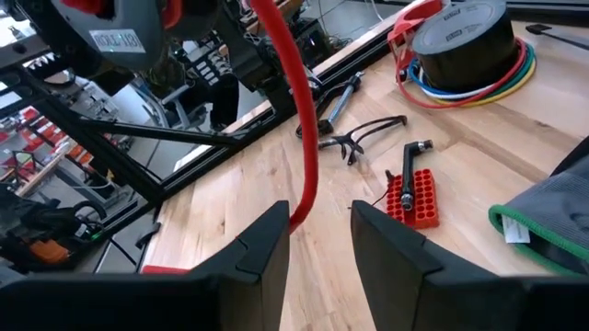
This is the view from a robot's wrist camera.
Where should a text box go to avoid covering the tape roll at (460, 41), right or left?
left
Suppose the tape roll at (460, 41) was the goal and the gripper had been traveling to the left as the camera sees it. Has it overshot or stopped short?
overshot
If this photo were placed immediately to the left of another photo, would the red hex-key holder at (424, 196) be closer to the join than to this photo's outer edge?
yes
